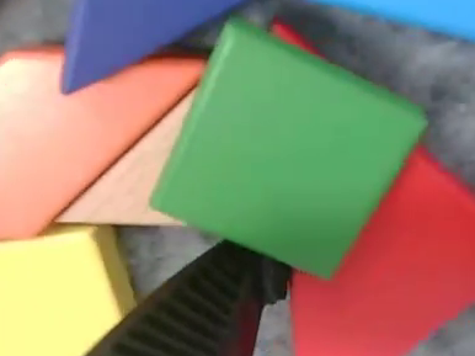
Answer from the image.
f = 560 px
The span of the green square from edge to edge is 0.034 metres.
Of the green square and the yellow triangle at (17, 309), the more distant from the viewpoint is the yellow triangle.
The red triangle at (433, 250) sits 0.110 metres from the camera.
